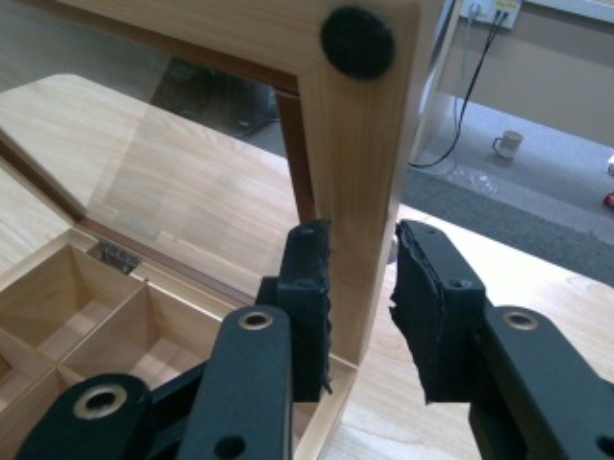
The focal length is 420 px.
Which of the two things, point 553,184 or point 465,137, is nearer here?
point 553,184

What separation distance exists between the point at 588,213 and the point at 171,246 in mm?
1808

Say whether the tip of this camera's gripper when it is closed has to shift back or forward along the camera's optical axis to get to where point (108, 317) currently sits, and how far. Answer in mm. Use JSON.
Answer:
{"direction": "forward", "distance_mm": 149}

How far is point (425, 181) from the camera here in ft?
5.452

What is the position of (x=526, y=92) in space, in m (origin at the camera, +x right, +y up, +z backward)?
(0.756, 0.473, -1.391)

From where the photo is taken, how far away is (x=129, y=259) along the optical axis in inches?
11.52

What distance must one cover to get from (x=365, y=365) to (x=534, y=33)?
4.501 ft

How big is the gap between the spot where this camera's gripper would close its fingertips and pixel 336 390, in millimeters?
149

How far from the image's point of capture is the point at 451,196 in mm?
1601

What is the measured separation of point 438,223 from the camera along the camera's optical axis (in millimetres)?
465

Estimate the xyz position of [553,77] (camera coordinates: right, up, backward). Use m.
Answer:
(0.813, 0.504, -1.326)

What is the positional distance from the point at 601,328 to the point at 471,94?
129.3cm

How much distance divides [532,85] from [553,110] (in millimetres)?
117

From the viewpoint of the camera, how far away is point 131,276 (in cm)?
28.4

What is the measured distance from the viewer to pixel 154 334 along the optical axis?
1.029 feet

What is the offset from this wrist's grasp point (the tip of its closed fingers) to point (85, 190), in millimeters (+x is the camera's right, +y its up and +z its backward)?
(-152, 31, -153)

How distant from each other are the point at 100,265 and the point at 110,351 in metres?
0.059

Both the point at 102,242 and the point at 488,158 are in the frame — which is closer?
the point at 102,242

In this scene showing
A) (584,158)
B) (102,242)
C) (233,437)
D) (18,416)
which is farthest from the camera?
(584,158)

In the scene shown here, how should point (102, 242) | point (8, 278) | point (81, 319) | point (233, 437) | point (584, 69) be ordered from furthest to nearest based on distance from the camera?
1. point (584, 69)
2. point (81, 319)
3. point (102, 242)
4. point (8, 278)
5. point (233, 437)

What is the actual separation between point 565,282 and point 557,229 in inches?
51.09

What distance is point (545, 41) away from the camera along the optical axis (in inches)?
50.16

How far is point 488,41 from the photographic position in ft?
4.344

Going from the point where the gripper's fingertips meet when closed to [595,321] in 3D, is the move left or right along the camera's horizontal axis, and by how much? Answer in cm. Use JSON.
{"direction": "right", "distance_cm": 25.8}

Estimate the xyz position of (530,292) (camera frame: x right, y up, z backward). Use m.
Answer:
(0.220, -0.061, -0.398)

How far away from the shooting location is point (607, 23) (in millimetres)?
1182

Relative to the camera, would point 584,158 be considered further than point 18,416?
Yes
